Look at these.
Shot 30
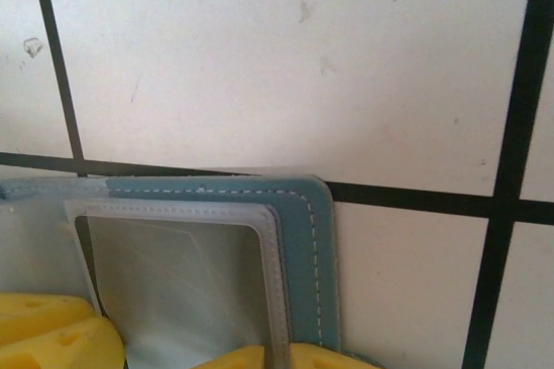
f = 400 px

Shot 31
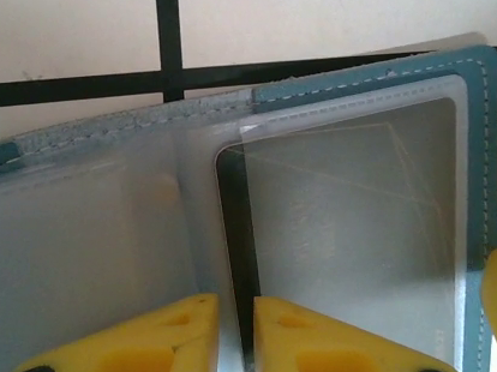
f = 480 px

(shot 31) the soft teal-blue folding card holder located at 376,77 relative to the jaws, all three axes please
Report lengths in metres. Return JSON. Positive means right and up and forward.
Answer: {"right_m": 0.029, "up_m": 0.041, "forward_m": 0.026}
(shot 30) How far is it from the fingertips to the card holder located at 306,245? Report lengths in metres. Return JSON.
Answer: {"estimate_m": 0.032}
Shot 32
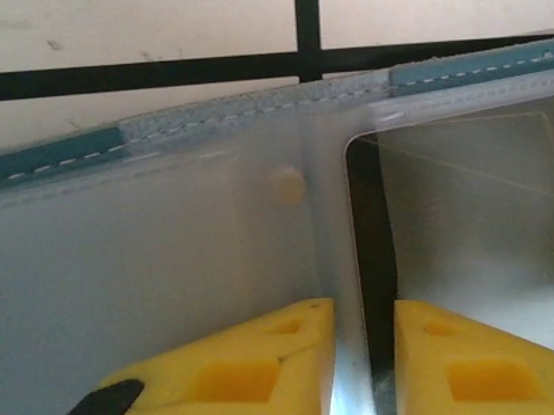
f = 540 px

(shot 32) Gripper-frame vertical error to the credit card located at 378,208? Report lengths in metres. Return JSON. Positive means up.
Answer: {"up_m": 0.019}
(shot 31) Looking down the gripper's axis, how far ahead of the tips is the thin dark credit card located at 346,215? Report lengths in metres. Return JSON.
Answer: {"estimate_m": 0.018}
